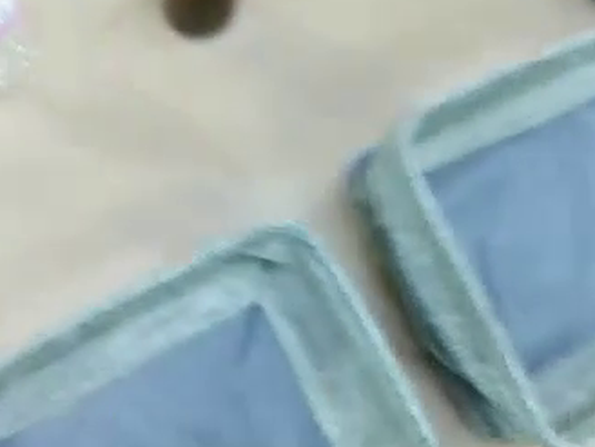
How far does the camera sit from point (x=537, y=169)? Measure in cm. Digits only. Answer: 46
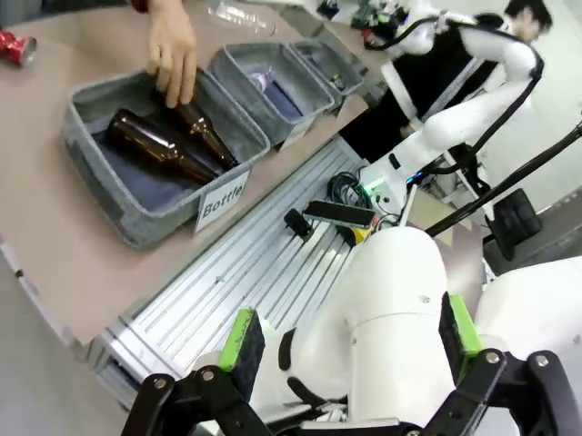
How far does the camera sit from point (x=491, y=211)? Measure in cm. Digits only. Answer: 205
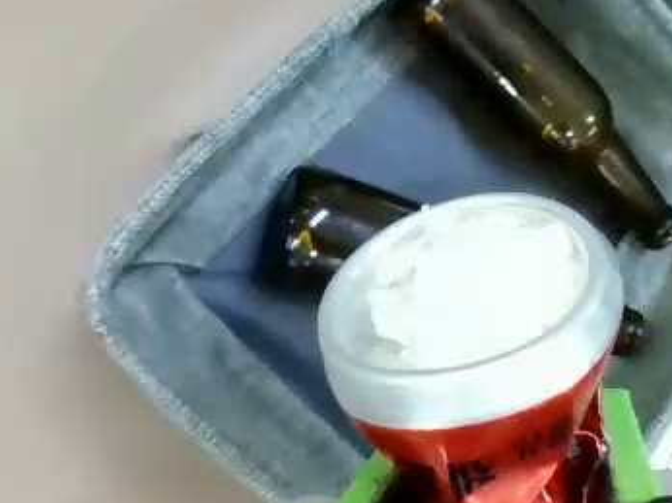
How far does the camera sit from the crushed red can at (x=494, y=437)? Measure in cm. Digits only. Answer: 11
